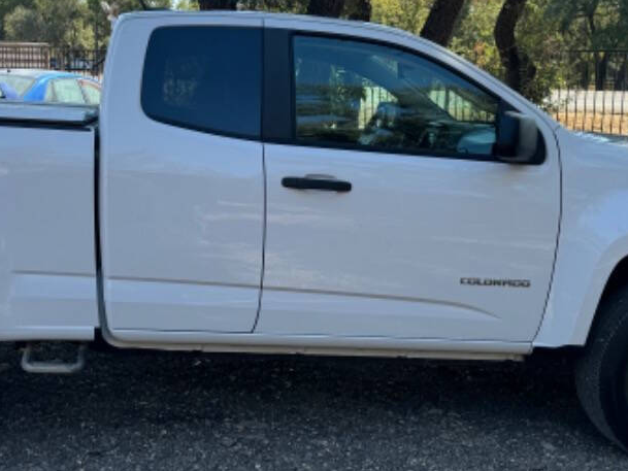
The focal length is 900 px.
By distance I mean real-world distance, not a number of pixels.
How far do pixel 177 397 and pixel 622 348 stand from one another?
2.20 meters

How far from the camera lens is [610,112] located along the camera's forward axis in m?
17.2

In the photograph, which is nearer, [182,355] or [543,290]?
[543,290]

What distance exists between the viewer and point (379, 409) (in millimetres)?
4778

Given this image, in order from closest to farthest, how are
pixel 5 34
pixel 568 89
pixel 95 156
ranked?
pixel 95 156 < pixel 568 89 < pixel 5 34

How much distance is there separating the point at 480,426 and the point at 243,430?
1.18 m

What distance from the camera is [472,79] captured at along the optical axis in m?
4.21

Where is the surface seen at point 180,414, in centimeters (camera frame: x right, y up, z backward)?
(-68, -91, -455)

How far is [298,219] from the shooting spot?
3956 mm

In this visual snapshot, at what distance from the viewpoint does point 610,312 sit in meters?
4.29

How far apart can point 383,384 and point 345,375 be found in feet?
0.78

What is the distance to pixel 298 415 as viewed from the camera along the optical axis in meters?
4.62

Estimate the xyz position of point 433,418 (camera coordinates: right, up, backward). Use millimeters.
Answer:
(595, -929, -4692)

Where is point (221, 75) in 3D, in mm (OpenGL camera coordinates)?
(-423, 727, -4046)

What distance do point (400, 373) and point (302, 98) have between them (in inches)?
78.6

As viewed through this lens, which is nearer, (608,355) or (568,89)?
(608,355)

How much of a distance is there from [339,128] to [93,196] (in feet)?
3.76

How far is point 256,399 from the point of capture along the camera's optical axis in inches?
189

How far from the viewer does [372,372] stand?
5.35 metres

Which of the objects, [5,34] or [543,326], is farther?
[5,34]

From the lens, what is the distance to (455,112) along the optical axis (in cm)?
422

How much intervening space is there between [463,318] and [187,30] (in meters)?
1.82

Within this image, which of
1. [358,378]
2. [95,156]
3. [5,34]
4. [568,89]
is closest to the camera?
[95,156]
